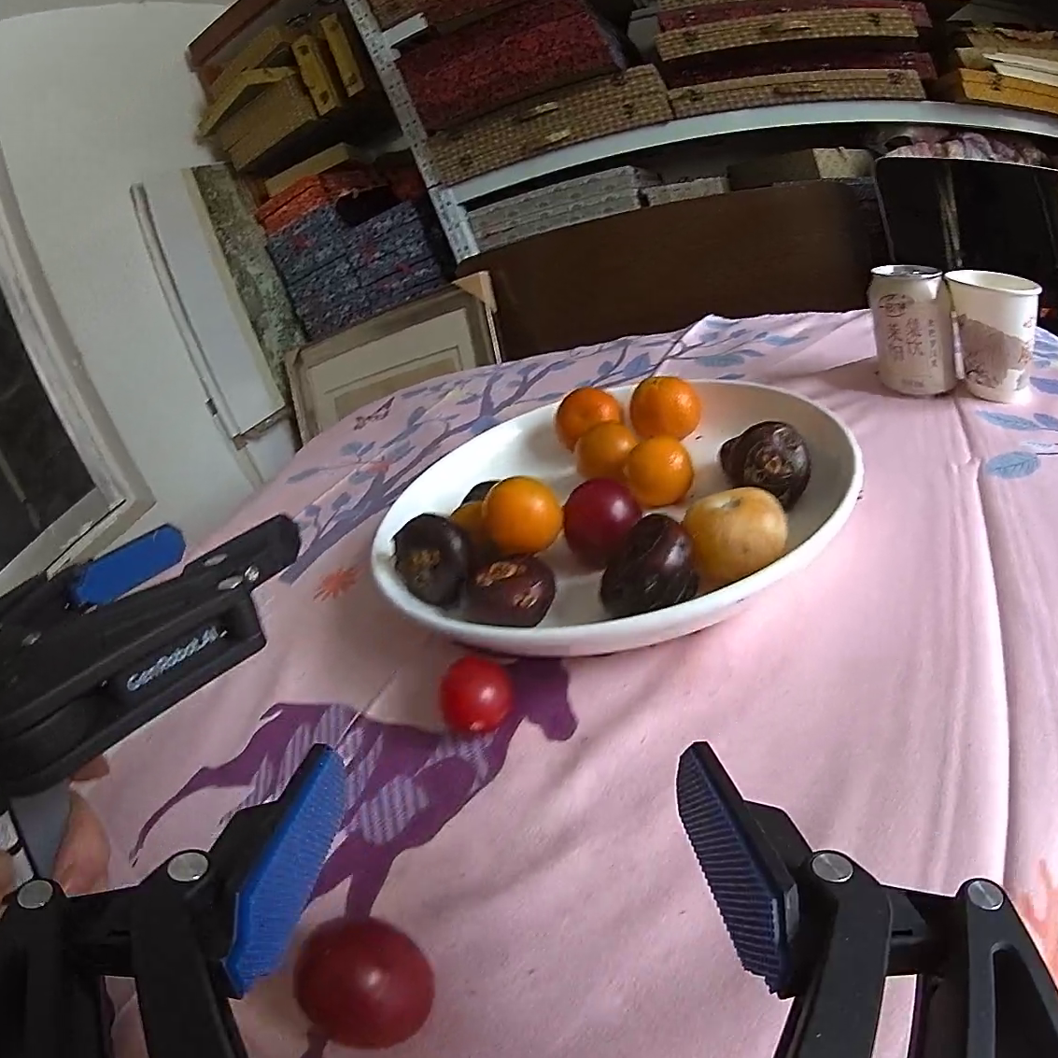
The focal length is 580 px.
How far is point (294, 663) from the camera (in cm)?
30.3
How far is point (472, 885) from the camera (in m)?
0.169
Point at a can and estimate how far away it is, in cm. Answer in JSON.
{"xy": [909, 330], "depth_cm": 28.6}
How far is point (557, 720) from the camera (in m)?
0.213
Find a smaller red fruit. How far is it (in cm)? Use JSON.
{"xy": [475, 694], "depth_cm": 20.7}
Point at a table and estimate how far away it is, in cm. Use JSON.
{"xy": [931, 641], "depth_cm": 17.2}
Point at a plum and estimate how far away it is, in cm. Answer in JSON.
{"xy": [363, 983], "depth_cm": 11.9}
